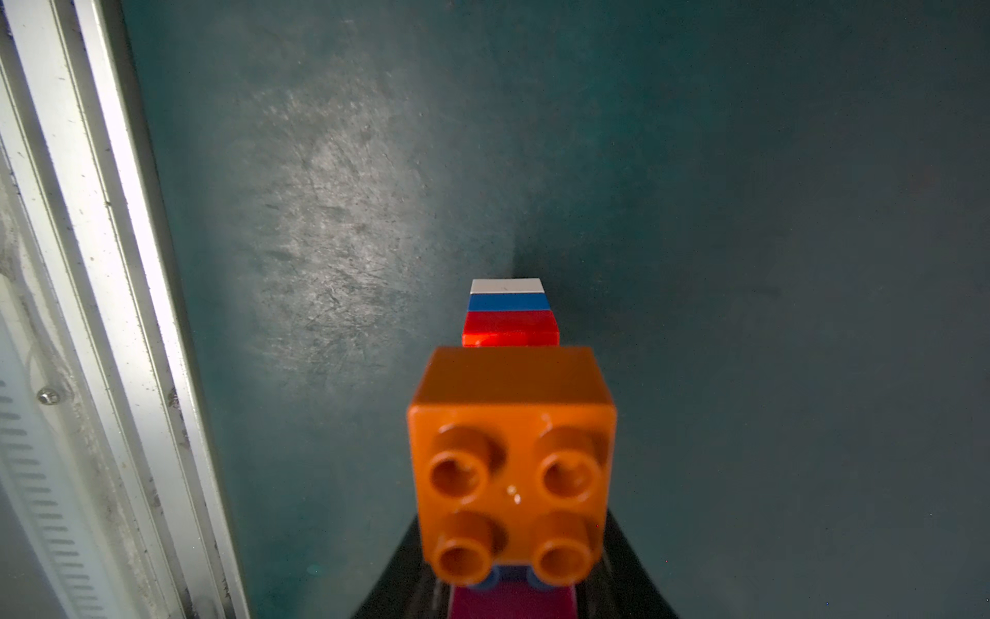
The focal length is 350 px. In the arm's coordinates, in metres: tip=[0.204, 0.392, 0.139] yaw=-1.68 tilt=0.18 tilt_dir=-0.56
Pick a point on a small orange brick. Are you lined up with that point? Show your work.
Small orange brick: pixel (512, 455)
Spot straight below the gripper: (485, 326)
Offset right in the image ≈ -0.001 m
Offset up in the image ≈ 0.037 m, ignoring height (the point only appears below the landing spot because of the viewpoint)
Image right, in the arm's axes = (cos(yaw), sin(yaw)) = (cos(-1.68), sin(-1.68)) = (-0.109, -0.994)
Image up, in the arm's axes = (-sin(yaw), cos(yaw)) = (0.994, -0.109)
Move = offset right * image right + offset up * image up = -0.001 * (-0.109, -0.994) + 0.037 * (0.994, -0.109) = (0.037, -0.003) m
New position = tip + move = (0.204, 0.392) + (0.037, -0.003) = (0.241, 0.389) m
Distance to move = sqrt(0.037^2 + (-0.003)^2) = 0.037 m
Lined up (within 0.02 m)? 0.037 >= 0.02, so no
